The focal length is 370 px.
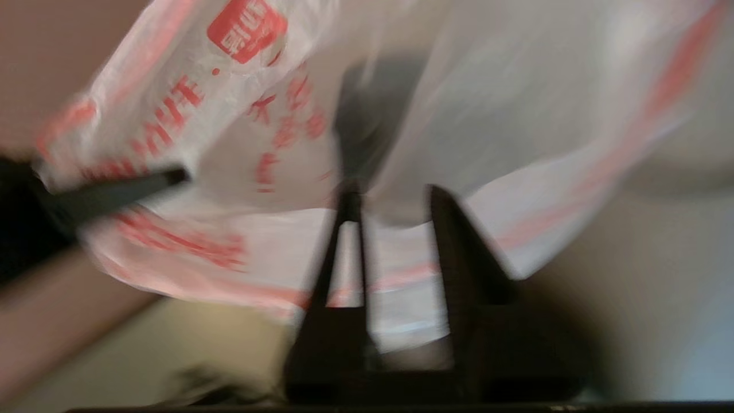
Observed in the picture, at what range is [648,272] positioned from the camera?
560mm

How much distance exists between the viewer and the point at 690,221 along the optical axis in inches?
19.99

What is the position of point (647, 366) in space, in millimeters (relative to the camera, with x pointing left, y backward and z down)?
(-461, -602, 262)

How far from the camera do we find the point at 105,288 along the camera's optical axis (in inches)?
27.25

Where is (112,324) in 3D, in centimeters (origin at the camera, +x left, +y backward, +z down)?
(51.0, -72.6, 23.3)

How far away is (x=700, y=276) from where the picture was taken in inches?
21.15

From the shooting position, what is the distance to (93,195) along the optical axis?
0.709 ft

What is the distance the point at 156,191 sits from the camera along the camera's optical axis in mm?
218

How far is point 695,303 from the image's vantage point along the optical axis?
0.552 m

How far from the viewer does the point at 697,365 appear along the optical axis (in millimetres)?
564

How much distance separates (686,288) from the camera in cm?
55.1
